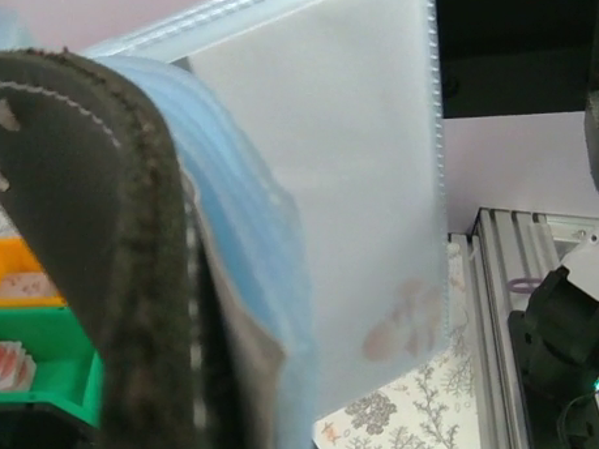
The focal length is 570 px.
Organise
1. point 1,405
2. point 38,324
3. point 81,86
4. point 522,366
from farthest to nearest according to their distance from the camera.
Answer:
point 522,366
point 38,324
point 1,405
point 81,86

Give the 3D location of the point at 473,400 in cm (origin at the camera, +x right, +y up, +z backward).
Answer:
(18.0, -18.4, -59.9)

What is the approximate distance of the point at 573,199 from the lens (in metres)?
0.837

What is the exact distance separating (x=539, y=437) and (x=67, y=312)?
0.488 m

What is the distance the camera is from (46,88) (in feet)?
0.224

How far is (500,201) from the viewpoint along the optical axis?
33.54 inches

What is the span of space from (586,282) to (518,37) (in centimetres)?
40.6

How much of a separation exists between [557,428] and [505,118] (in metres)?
0.400

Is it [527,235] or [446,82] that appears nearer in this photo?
[446,82]

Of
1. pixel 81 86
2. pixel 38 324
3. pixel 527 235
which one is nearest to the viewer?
pixel 81 86

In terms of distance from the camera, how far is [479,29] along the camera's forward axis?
0.162 m

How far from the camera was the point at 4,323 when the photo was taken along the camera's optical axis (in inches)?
22.66

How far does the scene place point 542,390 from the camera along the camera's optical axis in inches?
23.12

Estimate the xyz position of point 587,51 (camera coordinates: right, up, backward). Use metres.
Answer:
(0.076, 0.045, -0.159)

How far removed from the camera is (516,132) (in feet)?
2.572

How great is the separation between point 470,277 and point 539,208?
0.185 m

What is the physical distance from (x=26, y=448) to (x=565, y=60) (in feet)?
1.781

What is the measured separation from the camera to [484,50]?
16.5cm

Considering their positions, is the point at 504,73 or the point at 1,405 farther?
the point at 1,405

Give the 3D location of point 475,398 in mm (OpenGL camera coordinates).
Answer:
(183, -183, -599)

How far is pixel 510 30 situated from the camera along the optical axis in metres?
0.160

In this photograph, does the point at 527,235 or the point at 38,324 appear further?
the point at 527,235

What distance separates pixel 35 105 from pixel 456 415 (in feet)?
1.924
